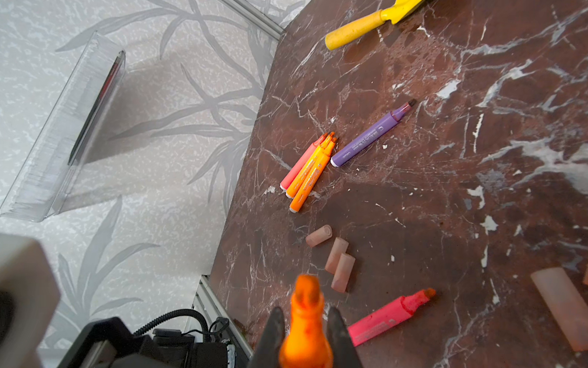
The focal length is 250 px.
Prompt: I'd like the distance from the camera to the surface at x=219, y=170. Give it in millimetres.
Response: 728 millimetres

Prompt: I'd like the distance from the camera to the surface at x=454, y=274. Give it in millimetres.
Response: 186 millimetres

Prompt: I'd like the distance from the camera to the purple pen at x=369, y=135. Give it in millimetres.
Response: 287 millimetres

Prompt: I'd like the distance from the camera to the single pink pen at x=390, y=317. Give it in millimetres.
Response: 207 millimetres

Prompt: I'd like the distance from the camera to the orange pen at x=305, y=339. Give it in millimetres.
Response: 70 millimetres

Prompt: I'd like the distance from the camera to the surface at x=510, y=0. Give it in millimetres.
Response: 204 millimetres

